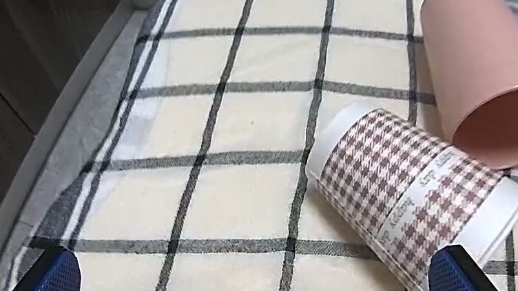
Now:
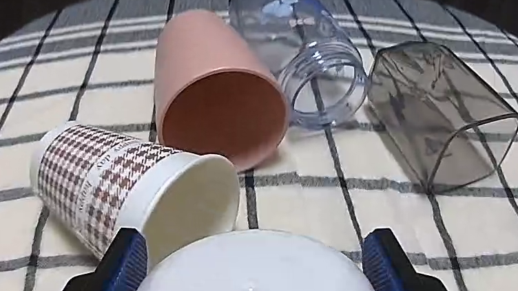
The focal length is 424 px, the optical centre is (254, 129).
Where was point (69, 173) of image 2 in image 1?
[380, 179]
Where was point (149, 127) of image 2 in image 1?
[408, 96]
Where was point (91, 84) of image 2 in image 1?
[334, 27]
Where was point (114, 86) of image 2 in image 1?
[362, 35]
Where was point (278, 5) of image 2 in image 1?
out of view
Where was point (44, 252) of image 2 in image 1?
[302, 235]
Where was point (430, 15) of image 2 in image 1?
out of view
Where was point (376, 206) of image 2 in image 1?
out of view
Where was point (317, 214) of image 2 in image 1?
out of view
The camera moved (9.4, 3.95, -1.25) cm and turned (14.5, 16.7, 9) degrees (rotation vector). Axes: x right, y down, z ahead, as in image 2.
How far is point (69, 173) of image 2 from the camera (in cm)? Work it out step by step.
In image 1: (380, 179)
Lens distortion: too large to triangulate
Depth by eye ≈ 18.2 cm
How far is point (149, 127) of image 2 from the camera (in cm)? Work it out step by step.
In image 1: (408, 96)
Lens distortion: too large to triangulate
Depth by eye ≈ 28.7 cm
